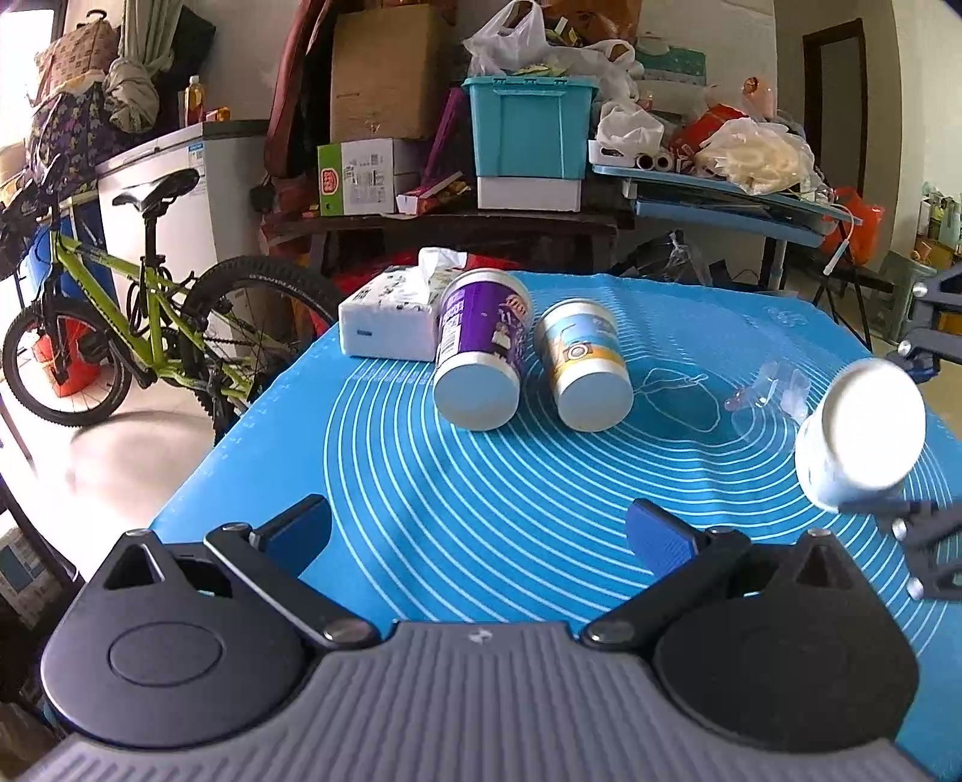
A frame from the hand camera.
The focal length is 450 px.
Verify: width of the orange-labelled tub at (583, 373) > 100 millimetres? Answer yes or no.
=> No
I'm wondering how far the tissue pack at (391, 318) is from the purple-labelled tub at (481, 355). Roughly is fine.
=> 122 millimetres
What's the length of the vector from the blue mat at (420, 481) to the orange-labelled tub at (583, 373)? Roughly is fine.
=> 113 millimetres
Range to the orange-labelled tub at (583, 373)? Roughly is fine.
=> 261 millimetres
The blue mat — depth? Roughly is fine.
=> 246 millimetres
